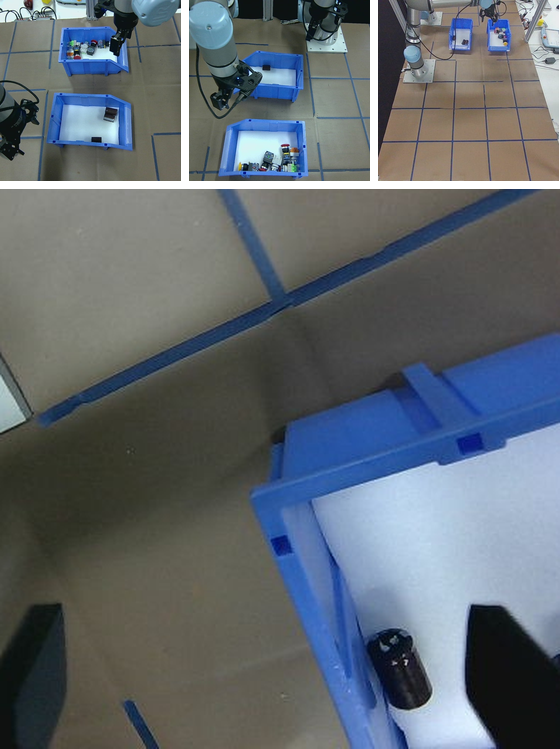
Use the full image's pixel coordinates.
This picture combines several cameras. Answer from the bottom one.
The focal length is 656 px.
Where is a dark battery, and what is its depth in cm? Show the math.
Position in the image: (398, 664)
Opposite edges: (384, 630), (415, 709)
Span in pixels = sqrt((415 - 384)**2 + (709 - 630)**2) = 85 px
True span ~ 5.3 cm
Distance from the camera = focal length * true span / span in pixels = 656 * 5.3 / 85 = 40.9 cm
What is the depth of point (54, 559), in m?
0.49
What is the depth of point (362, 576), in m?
0.44
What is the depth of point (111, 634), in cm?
50.5
